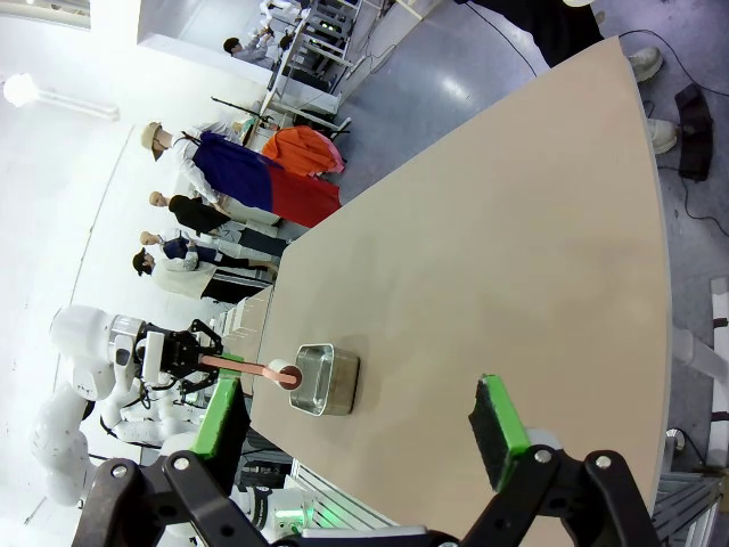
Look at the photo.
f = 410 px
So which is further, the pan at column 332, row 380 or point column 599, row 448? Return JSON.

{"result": "pan at column 332, row 380"}

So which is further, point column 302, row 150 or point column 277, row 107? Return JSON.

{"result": "point column 277, row 107"}

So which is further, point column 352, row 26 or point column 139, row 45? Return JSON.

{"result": "point column 352, row 26"}

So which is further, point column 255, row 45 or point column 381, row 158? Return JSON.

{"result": "point column 255, row 45"}

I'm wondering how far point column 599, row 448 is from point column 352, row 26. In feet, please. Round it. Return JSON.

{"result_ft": 17}

